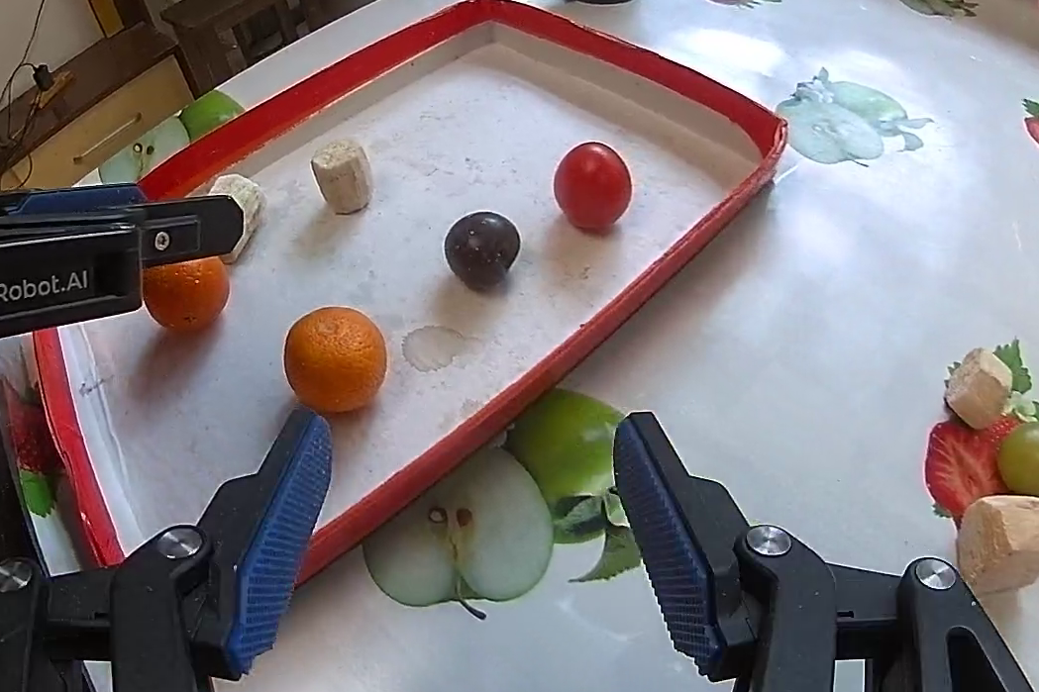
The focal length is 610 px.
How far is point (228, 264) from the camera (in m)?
0.258
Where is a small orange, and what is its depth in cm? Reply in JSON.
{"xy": [334, 354], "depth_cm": 18.3}
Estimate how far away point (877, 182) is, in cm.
23.7
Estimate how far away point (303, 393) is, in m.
0.187
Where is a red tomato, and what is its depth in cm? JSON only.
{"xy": [592, 185], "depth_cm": 22.2}
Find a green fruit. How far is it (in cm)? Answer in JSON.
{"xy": [560, 440], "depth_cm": 18.6}
